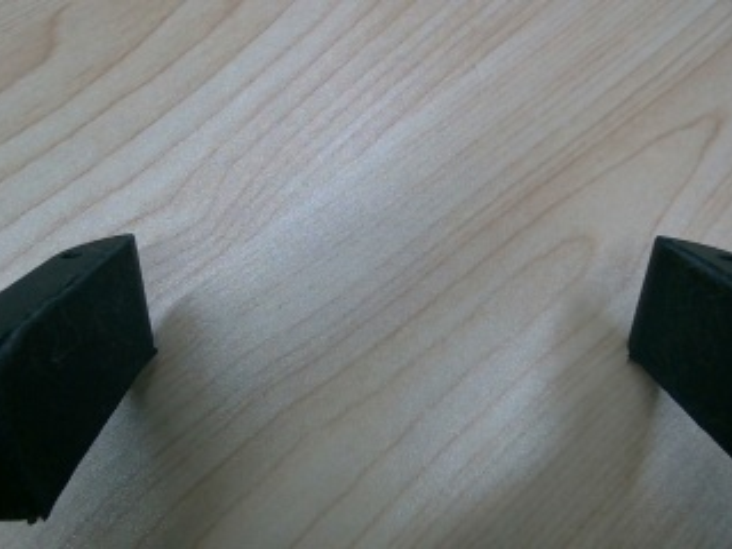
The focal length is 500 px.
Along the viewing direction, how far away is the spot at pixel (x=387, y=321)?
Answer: approx. 9.7 centimetres
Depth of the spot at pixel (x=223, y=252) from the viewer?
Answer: approx. 10.2 centimetres
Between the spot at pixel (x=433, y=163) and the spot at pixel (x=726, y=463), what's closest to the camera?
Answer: the spot at pixel (x=726, y=463)
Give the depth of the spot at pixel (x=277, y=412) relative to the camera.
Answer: approx. 9.0 centimetres
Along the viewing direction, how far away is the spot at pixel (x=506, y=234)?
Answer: approx. 10.5 centimetres
